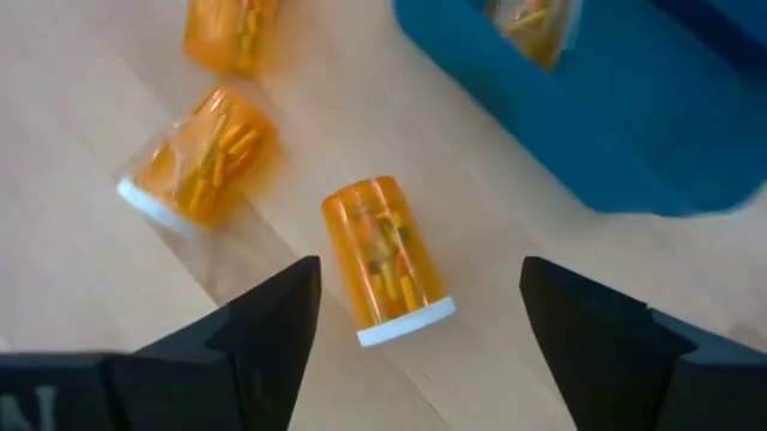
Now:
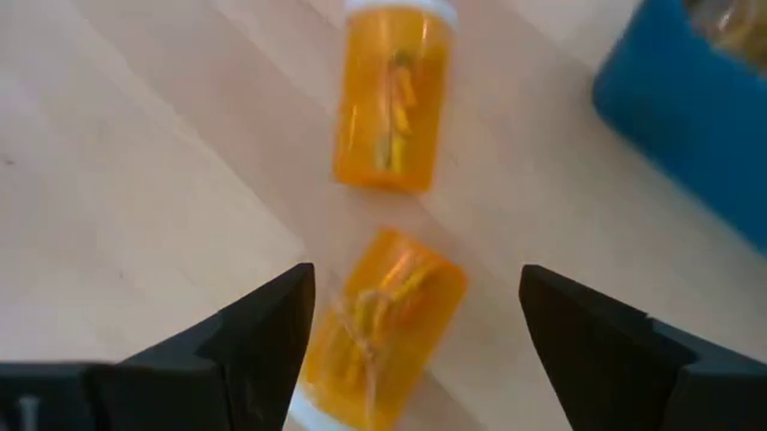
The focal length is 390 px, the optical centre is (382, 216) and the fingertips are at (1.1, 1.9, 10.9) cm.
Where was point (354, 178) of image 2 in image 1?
[196, 50]
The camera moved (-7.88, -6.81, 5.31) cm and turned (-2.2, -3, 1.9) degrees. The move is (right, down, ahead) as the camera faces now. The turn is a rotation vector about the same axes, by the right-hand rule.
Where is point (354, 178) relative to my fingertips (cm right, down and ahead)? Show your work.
Match in image 1: (196, 50)
Lens distortion: small
Without the rotation = (196, 50) rotated by (2.2, 3, -1.9) degrees = (212, 42)
Disparity in x = 212 - 354 = -142 px
Pixels from centre = 212 - 382 = -170 px
Depth = (focal length * move right - pixels from centre * move ahead) / disparity = (390 * (-7.88) - (-170) * 5.31) / (-142) = (-3073.2 - (-902.7)) / (-142) = -2170.5 / (-142) = 15.3 cm
Right of the camera = (x - centre x) * depth / focal length = (354 - 382) * 15.3 / 390 = -1.1 cm
Down from the camera = (y - centre y) * depth / focal length = (178 - 216) * 15.3 / 390 = -1.5 cm
Offset = (right, down, depth) - fingertips = (-1.1, -1.5, 15.3) - (1.1, 1.9, 10.9) = (-2.2, -3.4, 4.4) cm
Between the fingers? no
